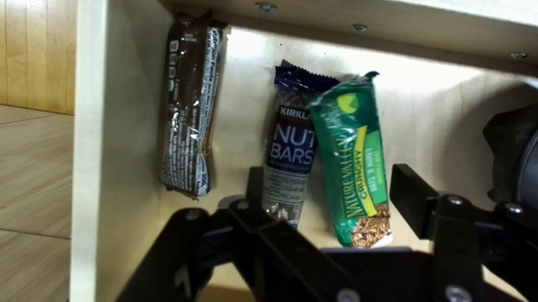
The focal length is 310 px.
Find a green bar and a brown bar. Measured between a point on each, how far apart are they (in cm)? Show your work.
Green bar: at (351, 160), depth ≈ 20.4 cm
Brown bar: at (187, 109), depth ≈ 20.7 cm
Offset in the image plane ≈ 11.5 cm
Depth offset = 20.7 - 20.4 = 0.3 cm
Distance = √(offset in the image plane² + depth offset²) = √(11.5² + 0.3²) = 11.5 cm
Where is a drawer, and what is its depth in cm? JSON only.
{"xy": [90, 167], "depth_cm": 15.3}
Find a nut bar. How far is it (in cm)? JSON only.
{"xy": [290, 146], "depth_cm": 21.3}
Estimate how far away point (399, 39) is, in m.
0.21
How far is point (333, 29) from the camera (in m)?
0.21
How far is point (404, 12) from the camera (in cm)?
15.2
